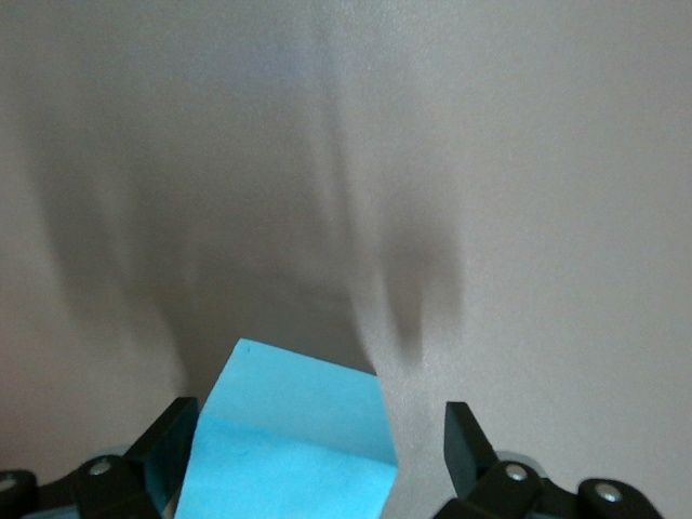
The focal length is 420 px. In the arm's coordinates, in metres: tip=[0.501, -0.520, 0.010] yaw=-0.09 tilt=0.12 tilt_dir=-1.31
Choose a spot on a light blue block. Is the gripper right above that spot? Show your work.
Light blue block: at (287, 441)
Spot straight below the gripper: (323, 422)
Offset right in the image ~ -0.009 m
Offset up in the image ~ 0.021 m (as if seen from straight overhead; perspective puts the point's pixel below the landing spot)
Image right, in the arm's axes = (cos(yaw), sin(yaw)) = (cos(-0.09), sin(-0.09)) = (0.996, -0.090)
Image up, in the arm's axes = (-sin(yaw), cos(yaw)) = (0.090, 0.996)
Move = offset right * image right + offset up * image up = -0.009 * (0.996, -0.090) + 0.021 * (0.090, 0.996) = (-0.007, 0.022) m
New position = tip + move = (0.501, -0.520) + (-0.007, 0.022) = (0.494, -0.498) m
Distance to move = sqrt((-0.007)**2 + 0.022**2) = 0.023 m
Lined up (within 0.02 m)? 0.023 >= 0.02, so no
